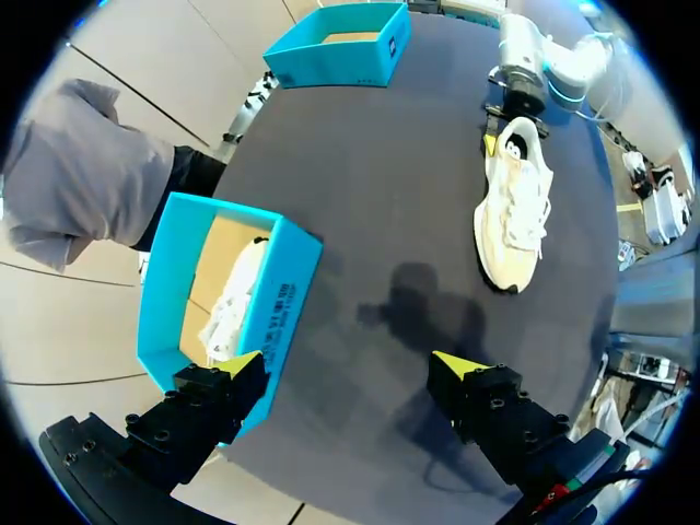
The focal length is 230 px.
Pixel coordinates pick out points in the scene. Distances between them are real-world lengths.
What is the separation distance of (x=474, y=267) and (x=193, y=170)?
2.592 ft

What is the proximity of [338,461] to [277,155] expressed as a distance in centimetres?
64.8

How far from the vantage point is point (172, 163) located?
488mm

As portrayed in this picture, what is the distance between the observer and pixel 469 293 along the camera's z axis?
328 mm

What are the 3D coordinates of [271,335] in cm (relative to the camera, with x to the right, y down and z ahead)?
(-11.1, 9.8, 31.6)

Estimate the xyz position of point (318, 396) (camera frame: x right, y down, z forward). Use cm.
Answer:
(-5.1, 22.6, 36.0)

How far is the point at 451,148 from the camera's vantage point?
0.365 m

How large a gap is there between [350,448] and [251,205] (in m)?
0.526

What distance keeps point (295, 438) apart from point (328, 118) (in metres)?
0.675

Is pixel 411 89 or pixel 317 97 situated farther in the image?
pixel 317 97

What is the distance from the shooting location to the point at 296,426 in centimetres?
36.1

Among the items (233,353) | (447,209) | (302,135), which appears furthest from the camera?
(302,135)

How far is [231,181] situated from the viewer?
1.571ft

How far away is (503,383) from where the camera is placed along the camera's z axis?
6.2 cm

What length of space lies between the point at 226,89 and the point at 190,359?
198.1cm

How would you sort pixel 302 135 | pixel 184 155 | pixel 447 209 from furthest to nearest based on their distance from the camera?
pixel 184 155
pixel 302 135
pixel 447 209

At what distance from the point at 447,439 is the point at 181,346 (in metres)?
0.623

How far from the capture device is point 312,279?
392 millimetres

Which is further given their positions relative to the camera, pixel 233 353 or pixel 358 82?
pixel 358 82

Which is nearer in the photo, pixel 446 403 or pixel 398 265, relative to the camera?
pixel 446 403

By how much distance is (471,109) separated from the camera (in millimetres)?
362

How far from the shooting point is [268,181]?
44.8cm

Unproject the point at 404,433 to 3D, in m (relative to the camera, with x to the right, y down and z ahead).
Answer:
(0.097, 0.286, 0.316)
